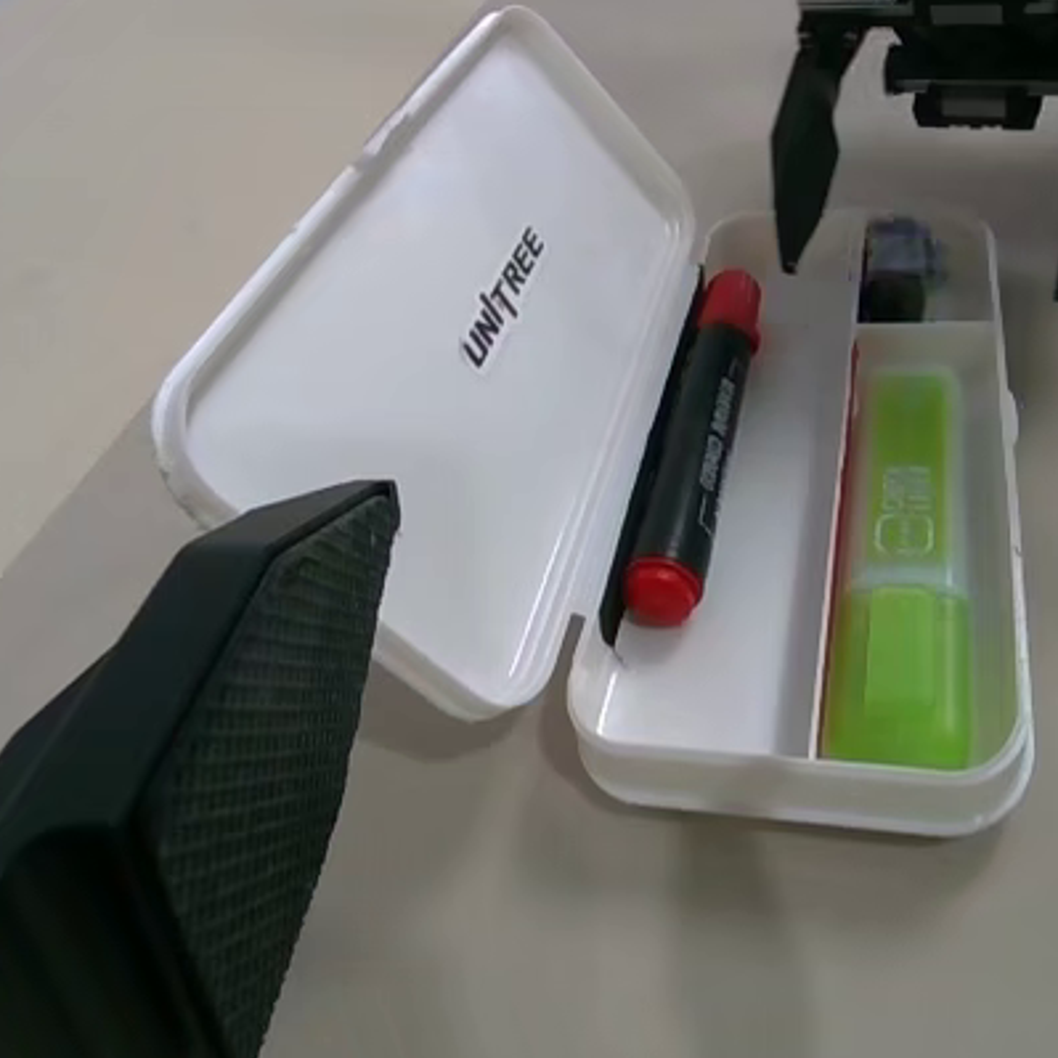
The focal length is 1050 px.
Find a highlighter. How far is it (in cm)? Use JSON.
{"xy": [905, 566], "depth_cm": 21.9}
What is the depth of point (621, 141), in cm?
30.6
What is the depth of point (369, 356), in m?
0.201
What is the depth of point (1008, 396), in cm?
25.7
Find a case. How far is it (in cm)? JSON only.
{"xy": [499, 688], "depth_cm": 18.9}
